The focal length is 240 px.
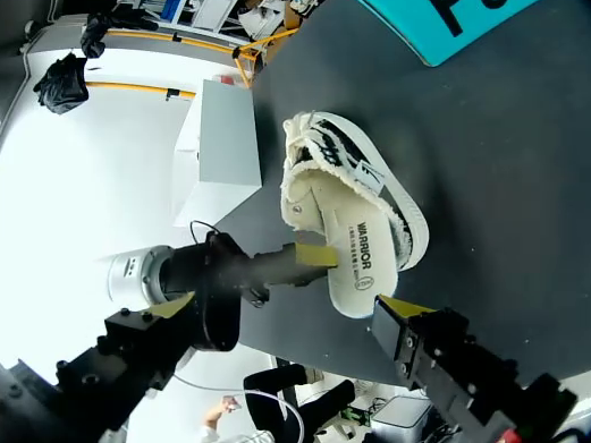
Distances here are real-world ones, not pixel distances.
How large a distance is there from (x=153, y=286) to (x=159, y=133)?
1.77m

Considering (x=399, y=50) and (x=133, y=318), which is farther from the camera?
(x=399, y=50)

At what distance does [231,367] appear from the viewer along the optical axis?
5.044 feet

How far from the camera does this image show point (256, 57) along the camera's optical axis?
198.3cm

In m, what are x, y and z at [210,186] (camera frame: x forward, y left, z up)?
(0.456, 0.170, 0.070)

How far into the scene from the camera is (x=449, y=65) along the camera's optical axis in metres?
0.18

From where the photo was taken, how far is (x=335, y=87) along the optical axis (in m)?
0.33

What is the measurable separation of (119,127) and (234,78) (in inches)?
48.77

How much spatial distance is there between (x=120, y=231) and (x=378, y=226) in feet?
5.43

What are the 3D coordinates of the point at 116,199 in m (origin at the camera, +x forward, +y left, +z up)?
(1.302, 1.228, 0.142)

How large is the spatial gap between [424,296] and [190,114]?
2.254ft

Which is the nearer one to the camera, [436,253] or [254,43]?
[436,253]

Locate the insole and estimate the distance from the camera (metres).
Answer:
(360, 252), 0.207 metres

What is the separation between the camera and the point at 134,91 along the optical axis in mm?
1450

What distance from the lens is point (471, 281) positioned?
0.605ft

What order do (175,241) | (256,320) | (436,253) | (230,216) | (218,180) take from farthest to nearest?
(175,241) > (230,216) > (256,320) > (218,180) > (436,253)

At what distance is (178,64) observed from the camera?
1640 mm

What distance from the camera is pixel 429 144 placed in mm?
222
